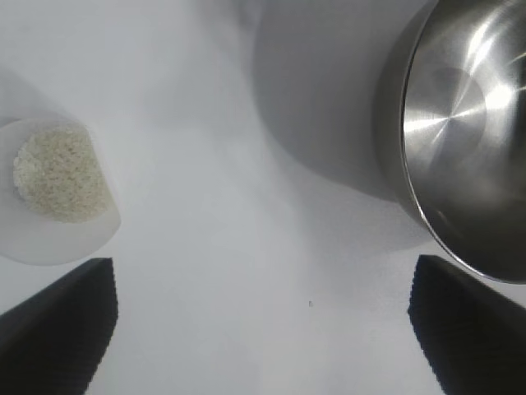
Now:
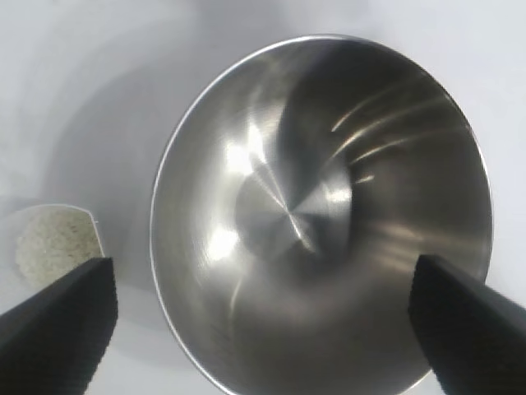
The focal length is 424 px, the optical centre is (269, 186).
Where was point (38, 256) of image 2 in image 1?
[38, 182]
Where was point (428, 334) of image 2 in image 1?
on the gripper
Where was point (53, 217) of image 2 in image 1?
[51, 142]
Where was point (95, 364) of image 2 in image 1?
on the gripper
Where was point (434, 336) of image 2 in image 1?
on the gripper
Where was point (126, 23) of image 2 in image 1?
out of view
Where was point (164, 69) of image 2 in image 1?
out of view
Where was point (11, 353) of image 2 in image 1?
on the gripper
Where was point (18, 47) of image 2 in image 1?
out of view
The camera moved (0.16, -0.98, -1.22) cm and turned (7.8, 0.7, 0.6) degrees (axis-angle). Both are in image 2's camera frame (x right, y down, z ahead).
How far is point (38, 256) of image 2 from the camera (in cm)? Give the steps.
In image 1: (38, 182)
Lens distortion: small
Without the rotation = (38, 182) rotated by (-7.8, -0.7, -0.6) degrees = (30, 243)
Parallax in y = 243 - 256 = -13 px
Pixels from centre = 243 - 186 = 57 px
Depth = (focal length · move down - pixels from centre · move ahead) / parallax = (424 · (-0.98) - 57 · (-1.22)) / (-13) = (-415.52 - (-69.54)) / (-13) = -345.98 / (-13) = 26.6 cm
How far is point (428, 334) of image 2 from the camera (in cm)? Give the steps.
In image 1: it moves with the camera, so can't triangulate
Depth ≈ 11.4 cm
